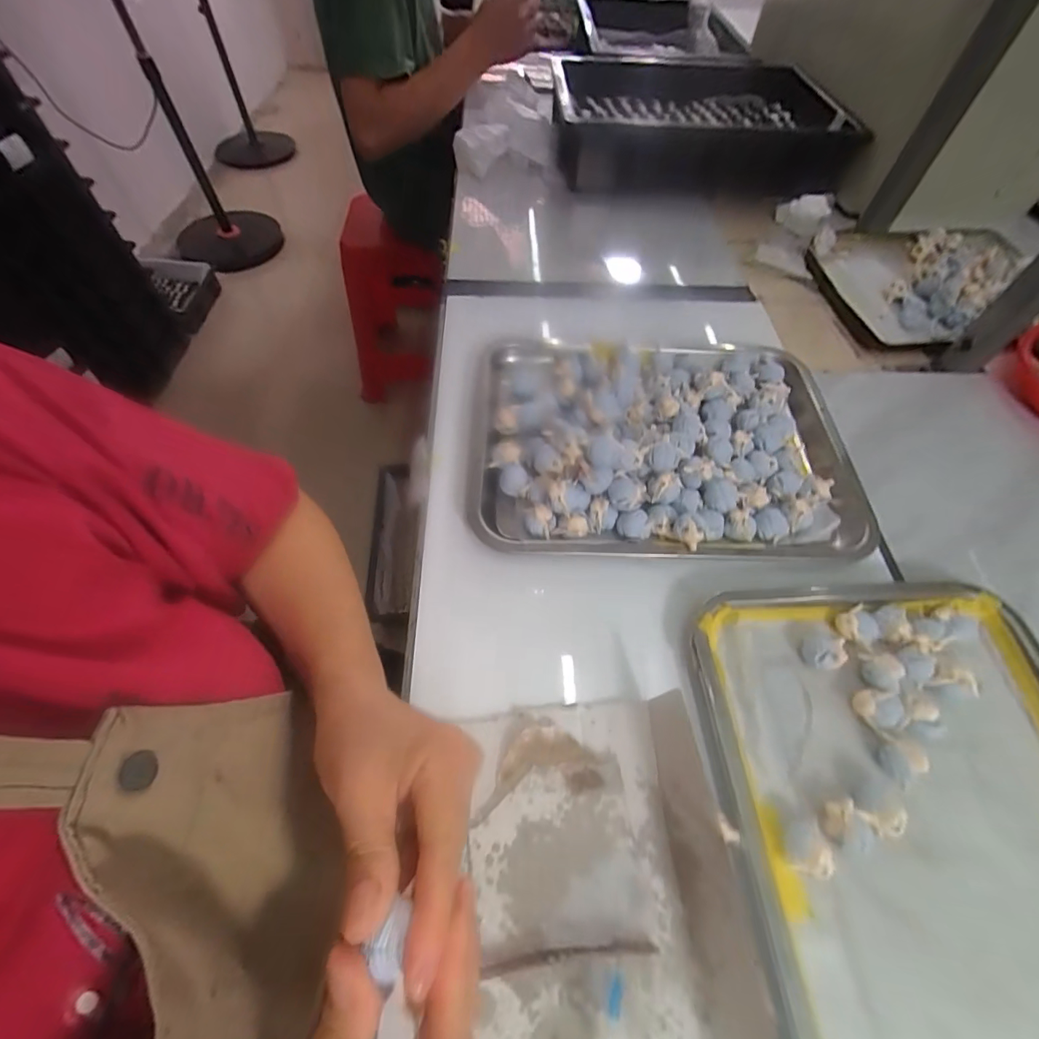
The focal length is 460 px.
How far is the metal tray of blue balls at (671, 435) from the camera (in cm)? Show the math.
Endpoints: (466, 494), (871, 505)
Actual span ~ 37.9 cm
Span in the image = sqrt((871 - 466)**2 + (505 - 494)**2) = 405 px
Depth = focal length * actual span / span in the image = 460 * 37.9 / 405 = 43.0 cm
